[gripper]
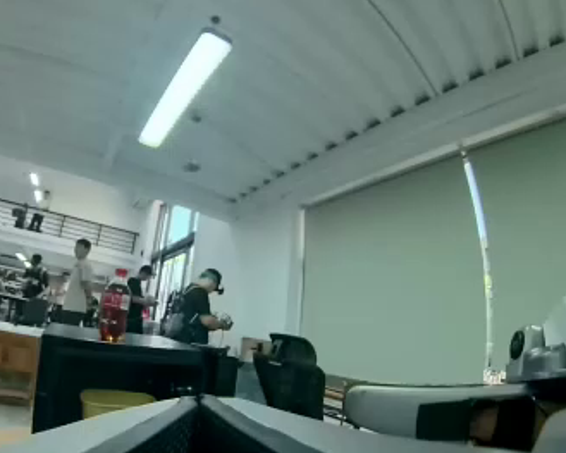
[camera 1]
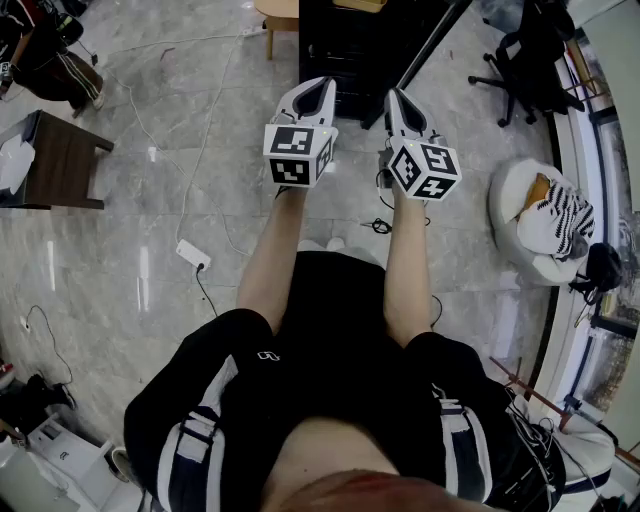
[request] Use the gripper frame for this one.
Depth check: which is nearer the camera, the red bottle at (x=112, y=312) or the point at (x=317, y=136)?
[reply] the red bottle at (x=112, y=312)
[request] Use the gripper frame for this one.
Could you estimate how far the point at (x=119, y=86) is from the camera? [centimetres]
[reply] 172cm
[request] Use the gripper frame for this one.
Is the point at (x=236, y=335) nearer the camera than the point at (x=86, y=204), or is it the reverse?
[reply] the point at (x=236, y=335)
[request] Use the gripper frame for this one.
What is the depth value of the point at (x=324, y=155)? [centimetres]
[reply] 283cm
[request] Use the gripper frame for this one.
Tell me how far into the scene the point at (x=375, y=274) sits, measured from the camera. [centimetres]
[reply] 245cm
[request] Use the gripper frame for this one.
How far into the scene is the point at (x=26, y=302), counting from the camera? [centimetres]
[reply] 209cm
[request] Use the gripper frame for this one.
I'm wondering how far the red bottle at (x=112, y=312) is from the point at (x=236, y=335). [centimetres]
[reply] 283cm
